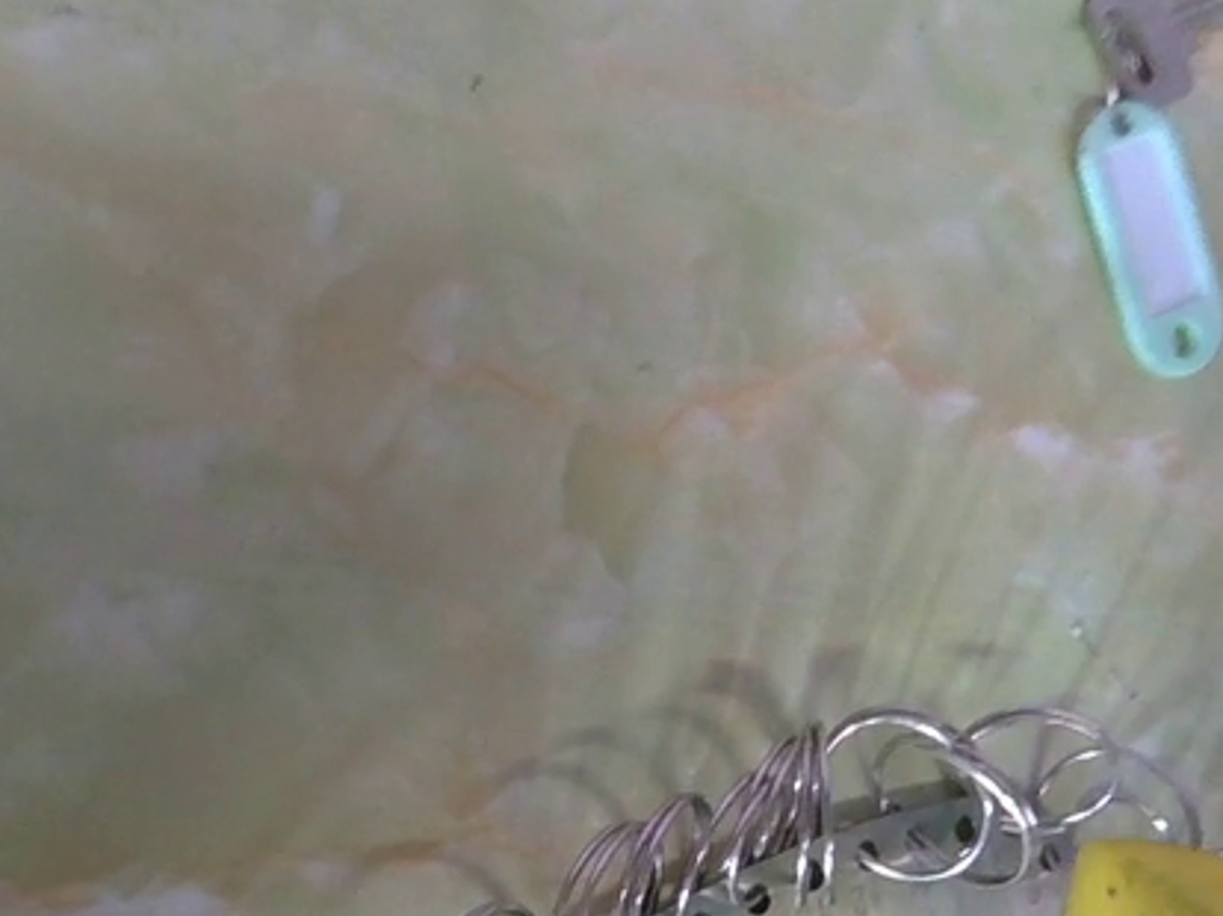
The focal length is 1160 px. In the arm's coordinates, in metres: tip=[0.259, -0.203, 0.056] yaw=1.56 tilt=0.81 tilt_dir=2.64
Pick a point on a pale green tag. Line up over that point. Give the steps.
Pale green tag: at (1153, 229)
Spot straight below the gripper: (336, 780)
Offset right in the picture: about 0.141 m
Offset up in the picture: about 0.089 m
Picture right, in the arm's axes = (cos(yaw), sin(yaw)) = (cos(1.56), sin(1.56)) = (0.011, 1.000)
Picture up, in the arm's axes = (-sin(yaw), cos(yaw)) = (-1.000, 0.011)
Move = offset right * picture right + offset up * picture up = 0.141 * (0.011, 1.000) + 0.089 * (-1.000, 0.011) = (-0.087, 0.142) m
New position = tip + move = (0.259, -0.203) + (-0.087, 0.142) = (0.172, -0.061) m
Length of the move = sqrt((-0.087)^2 + 0.142^2) = 0.167 m
Already lined up (within 0.02 m)? 0.167 >= 0.02, so no
